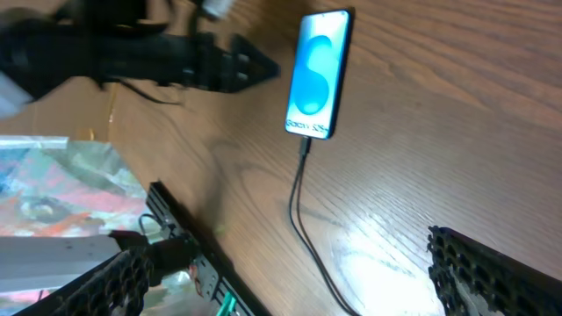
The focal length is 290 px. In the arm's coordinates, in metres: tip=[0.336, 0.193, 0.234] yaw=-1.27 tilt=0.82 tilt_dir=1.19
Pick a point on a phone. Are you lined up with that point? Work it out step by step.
Phone: at (325, 36)
Spot straight below the gripper: (437, 201)
Gap right in the picture ≈ -0.117 m
Gap up in the picture ≈ 0.197 m
Picture right, in the arm's axes = (cos(yaw), sin(yaw)) = (cos(-1.27), sin(-1.27)) = (0.296, -0.955)
Picture up, in the arm's axes = (-sin(yaw), cos(yaw)) = (0.955, 0.296)
Move = gap right × picture right + gap up × picture up = -0.117 × (0.296, -0.955) + 0.197 × (0.955, 0.296) = (0.154, 0.170) m
New position = tip + move = (0.336, 0.193) + (0.154, 0.170) = (0.490, 0.363) m
Distance to move = √(0.154² + 0.170²) = 0.229 m
Lined up (within 0.02 m)? 0.229 ≥ 0.02, so no
